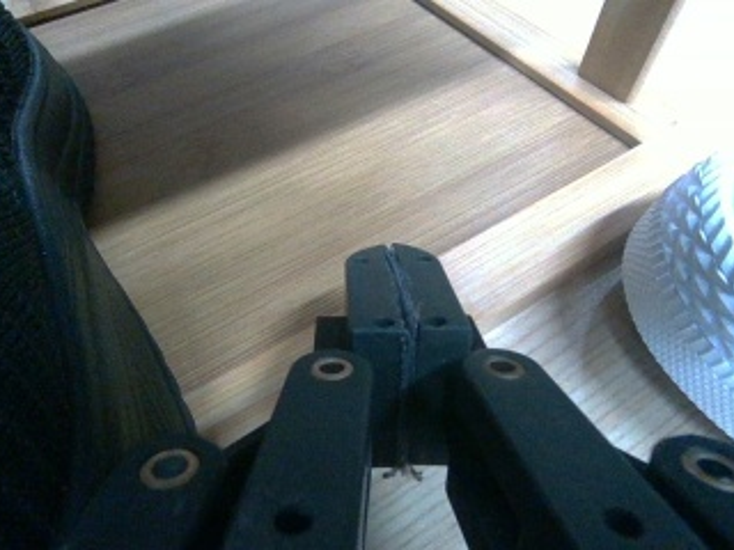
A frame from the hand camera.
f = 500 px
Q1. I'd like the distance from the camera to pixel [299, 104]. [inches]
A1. The range from the camera to pixel [299, 104] is 6.6 inches.

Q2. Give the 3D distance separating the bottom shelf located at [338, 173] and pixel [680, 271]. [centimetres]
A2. The direct distance between the bottom shelf located at [338, 173] and pixel [680, 271] works out to 9.1 centimetres.

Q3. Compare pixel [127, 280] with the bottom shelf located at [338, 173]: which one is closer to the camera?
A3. In this photo, of pixel [127, 280] and the bottom shelf located at [338, 173], the one closer to the camera is pixel [127, 280].

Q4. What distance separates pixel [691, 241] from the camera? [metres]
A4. Pixel [691, 241] appears at a camera distance of 0.095 metres.

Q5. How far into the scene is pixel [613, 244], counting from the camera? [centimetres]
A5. The camera is separated from pixel [613, 244] by 13.2 centimetres.

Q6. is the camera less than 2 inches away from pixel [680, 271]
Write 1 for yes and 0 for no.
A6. 0

